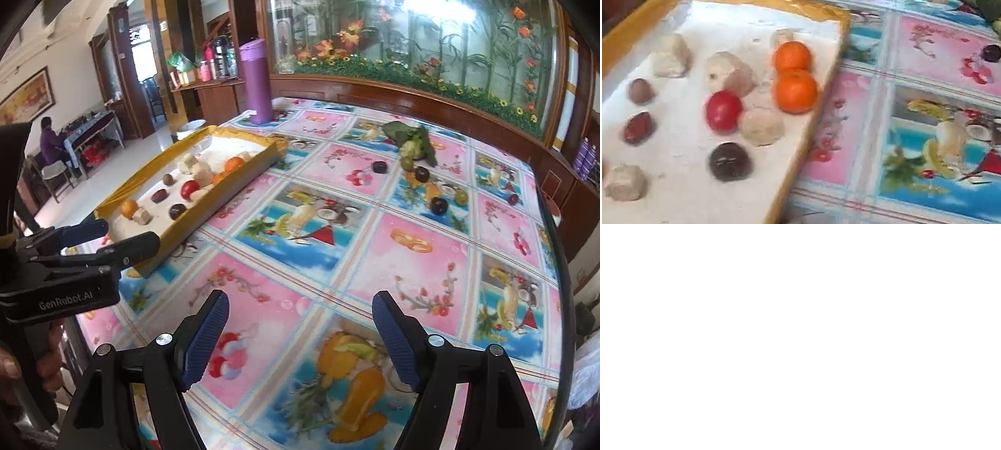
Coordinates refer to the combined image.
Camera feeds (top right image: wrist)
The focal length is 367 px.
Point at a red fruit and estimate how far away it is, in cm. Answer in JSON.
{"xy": [723, 110], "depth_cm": 25.6}
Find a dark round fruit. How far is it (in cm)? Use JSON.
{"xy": [728, 160], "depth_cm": 23.0}
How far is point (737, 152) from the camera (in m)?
0.234
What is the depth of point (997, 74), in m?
0.342
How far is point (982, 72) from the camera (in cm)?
34.3
